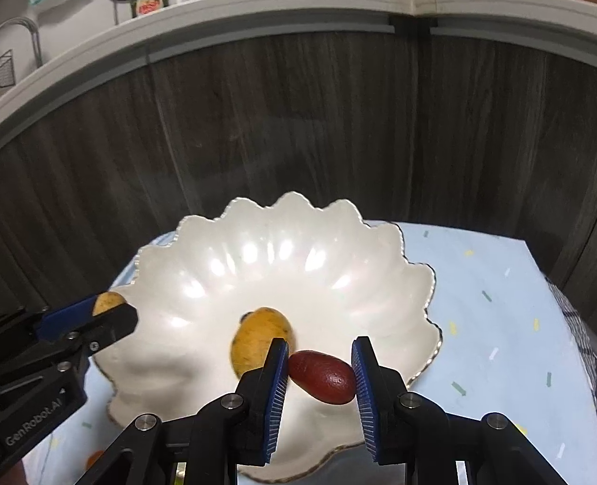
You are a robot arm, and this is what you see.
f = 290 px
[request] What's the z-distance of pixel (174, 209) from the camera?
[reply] Approximately 45.5 cm.
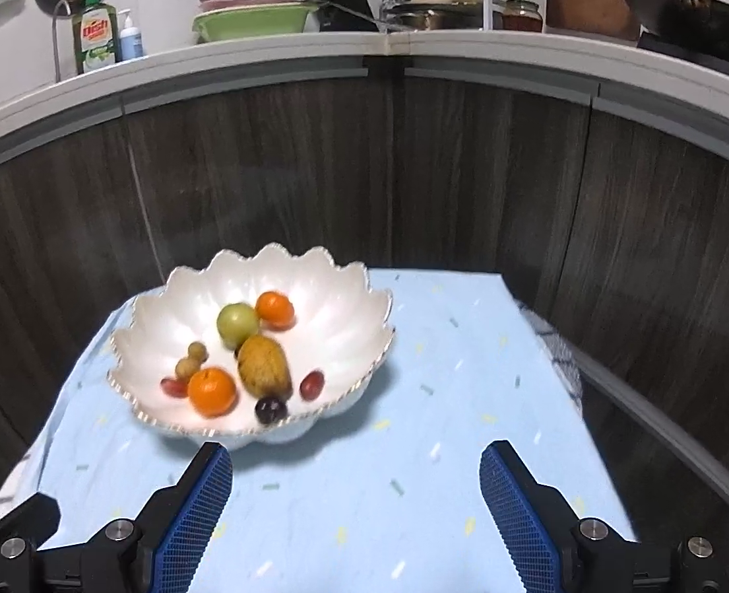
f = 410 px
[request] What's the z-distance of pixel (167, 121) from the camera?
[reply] Approximately 49.0 cm.
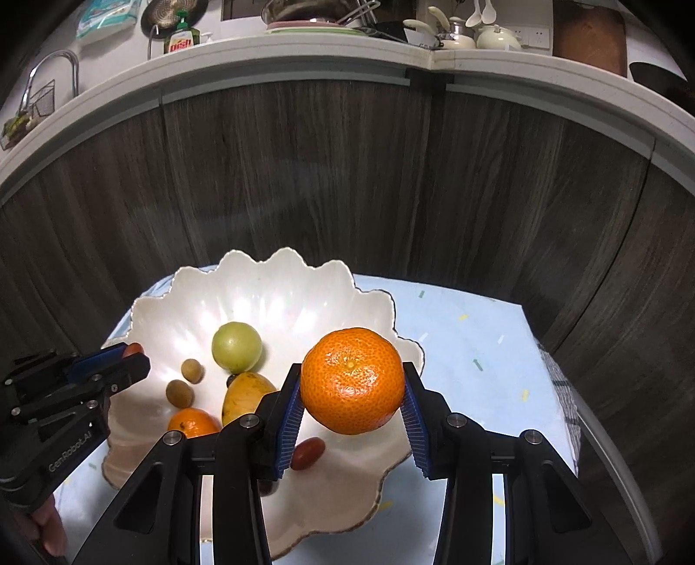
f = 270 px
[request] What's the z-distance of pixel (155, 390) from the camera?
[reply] Approximately 19.9 cm.
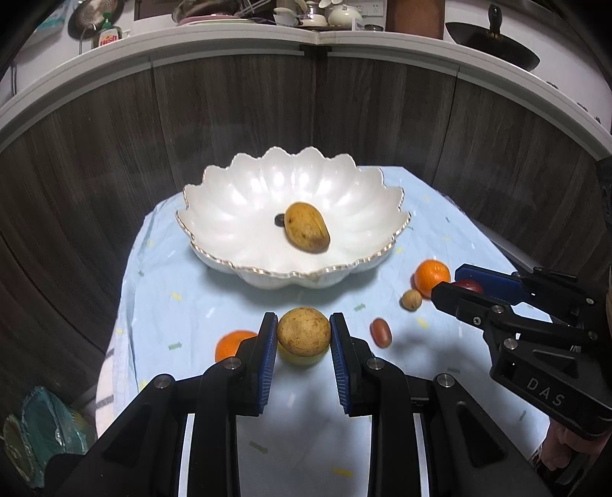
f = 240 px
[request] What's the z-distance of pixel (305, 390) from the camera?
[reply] Approximately 17.5 cm.
